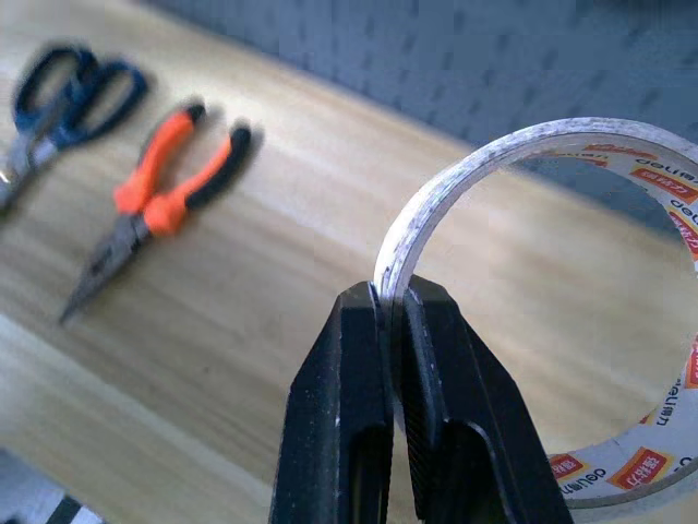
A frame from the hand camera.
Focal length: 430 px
Q1. Check whether the distance from the camera to the whitish tape at <545, 307> exceeds 60 centimetres.
A1. no

Q2. Range to the spot at pixel <238, 278> (cm)?
A2. around 25.1 centimetres

Q3. What depth does the camera see the spot at pixel <77, 141> at (cm)?
A3. around 28.3 centimetres

Q4. Is it the case that the spot at pixel <302, 404> lies farther from the camera than the spot at pixel <27, 156>?
A4. no

Q5. Work out how far the spot at pixel <170, 249> is from the camera's viewpoint. Answer in cm.
A5. around 25.7 centimetres

Q6. What depth would a depth sensor at the camera report for the spot at pixel <155, 170> (cm)?
A6. around 27.5 centimetres

